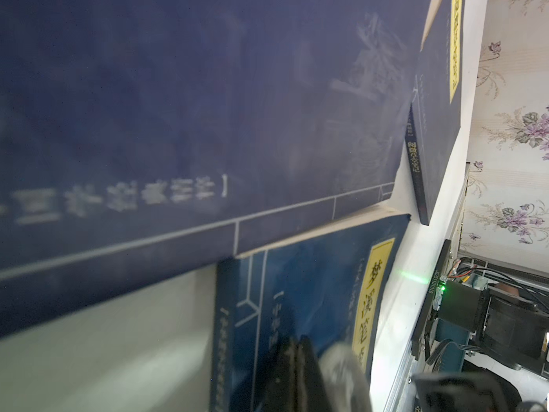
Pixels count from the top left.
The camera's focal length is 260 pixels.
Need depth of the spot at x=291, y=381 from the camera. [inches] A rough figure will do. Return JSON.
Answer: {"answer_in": 3}
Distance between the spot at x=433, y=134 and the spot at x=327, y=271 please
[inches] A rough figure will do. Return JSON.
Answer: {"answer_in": 7}
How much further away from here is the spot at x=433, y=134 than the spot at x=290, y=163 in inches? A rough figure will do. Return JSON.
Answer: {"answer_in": 6}
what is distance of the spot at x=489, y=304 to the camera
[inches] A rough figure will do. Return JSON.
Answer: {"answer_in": 15}
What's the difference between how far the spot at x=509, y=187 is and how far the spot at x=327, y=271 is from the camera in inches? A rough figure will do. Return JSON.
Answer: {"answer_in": 18}
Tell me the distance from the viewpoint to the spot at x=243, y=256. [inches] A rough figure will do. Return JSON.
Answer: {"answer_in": 3}
